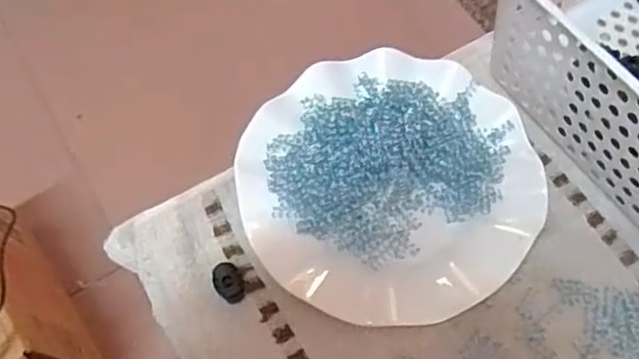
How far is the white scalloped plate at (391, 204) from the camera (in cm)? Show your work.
Opposite edges: (235, 187), (547, 187)
Actual size: about 19.7 cm
Size in pixels = 547 - 235 = 312 px
Focal length: about 620 px
Depth = focal length * actual size / size in pixels = 620 * 19.7 / 312 = 39.1 cm
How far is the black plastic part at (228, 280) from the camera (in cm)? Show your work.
Opposite edges: (228, 261), (228, 304)
Actual size: about 2.5 cm
Size in pixels = 304 - 261 = 43 px
Depth = focal length * actual size / size in pixels = 620 * 2.5 / 43 = 36.0 cm
